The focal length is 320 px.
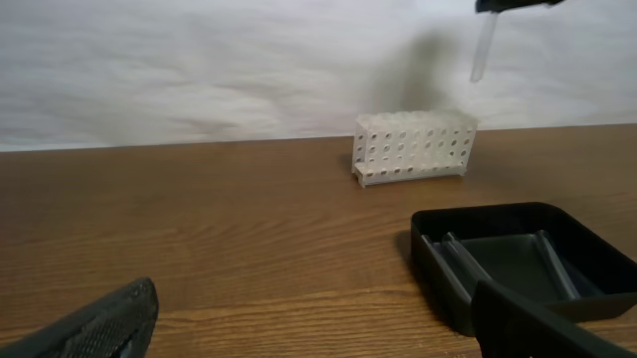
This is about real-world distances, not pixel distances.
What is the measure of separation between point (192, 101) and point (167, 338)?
409mm

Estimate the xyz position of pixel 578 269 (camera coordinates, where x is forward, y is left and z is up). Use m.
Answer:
(0.340, -0.284, -0.096)

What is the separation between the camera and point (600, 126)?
72.5 cm

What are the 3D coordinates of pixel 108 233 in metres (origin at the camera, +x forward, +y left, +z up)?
(0.376, 0.239, -0.063)

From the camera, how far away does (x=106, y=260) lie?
1.115ft

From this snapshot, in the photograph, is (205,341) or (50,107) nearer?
(205,341)

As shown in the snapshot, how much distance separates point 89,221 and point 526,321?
1.503 feet

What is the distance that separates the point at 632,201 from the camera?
462 millimetres

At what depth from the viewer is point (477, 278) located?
1.058 ft

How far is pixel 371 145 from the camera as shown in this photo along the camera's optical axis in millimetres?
460

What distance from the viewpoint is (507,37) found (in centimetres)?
59.9

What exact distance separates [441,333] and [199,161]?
1.404ft

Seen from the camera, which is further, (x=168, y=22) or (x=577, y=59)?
(x=577, y=59)

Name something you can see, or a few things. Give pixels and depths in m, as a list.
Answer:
- rack (413,147): 0.473 m

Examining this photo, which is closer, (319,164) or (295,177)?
(295,177)

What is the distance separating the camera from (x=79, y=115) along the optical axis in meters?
0.540

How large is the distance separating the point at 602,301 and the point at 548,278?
6.0 centimetres

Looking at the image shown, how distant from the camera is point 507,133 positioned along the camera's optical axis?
26.66 inches
